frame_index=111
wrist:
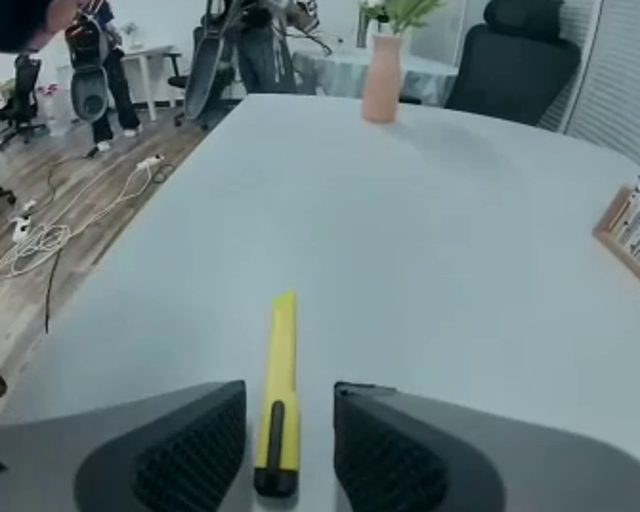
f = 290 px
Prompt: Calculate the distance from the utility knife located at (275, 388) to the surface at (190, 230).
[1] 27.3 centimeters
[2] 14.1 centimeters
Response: [2] 14.1 centimeters

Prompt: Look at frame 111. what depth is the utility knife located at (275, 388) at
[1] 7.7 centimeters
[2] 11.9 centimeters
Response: [2] 11.9 centimeters

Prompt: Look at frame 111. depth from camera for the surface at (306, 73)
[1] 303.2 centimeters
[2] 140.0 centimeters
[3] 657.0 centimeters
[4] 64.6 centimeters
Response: [2] 140.0 centimeters

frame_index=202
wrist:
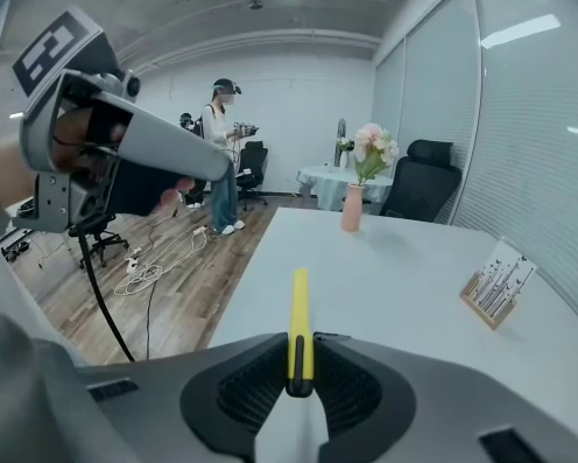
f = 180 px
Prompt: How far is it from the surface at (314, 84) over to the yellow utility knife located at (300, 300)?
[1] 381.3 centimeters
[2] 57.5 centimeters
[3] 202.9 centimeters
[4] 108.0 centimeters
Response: [1] 381.3 centimeters

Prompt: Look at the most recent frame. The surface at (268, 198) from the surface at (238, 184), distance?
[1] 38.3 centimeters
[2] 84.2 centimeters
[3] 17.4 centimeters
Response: [2] 84.2 centimeters

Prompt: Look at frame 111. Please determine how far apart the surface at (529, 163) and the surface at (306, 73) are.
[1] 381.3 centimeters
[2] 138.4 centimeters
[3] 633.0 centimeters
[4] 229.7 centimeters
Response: [2] 138.4 centimeters

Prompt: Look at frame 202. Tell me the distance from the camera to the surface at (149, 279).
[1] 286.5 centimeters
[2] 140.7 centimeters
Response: [2] 140.7 centimeters

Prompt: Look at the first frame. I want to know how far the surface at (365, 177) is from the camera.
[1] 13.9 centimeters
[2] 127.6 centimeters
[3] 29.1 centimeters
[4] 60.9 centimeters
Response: [3] 29.1 centimeters

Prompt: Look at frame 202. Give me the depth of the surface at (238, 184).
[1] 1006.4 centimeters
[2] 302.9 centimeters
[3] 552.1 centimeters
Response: [2] 302.9 centimeters

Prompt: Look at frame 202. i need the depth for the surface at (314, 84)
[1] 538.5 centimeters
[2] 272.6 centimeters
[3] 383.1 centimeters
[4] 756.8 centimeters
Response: [2] 272.6 centimeters

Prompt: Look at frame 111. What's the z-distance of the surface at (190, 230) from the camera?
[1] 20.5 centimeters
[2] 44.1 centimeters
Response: [1] 20.5 centimeters

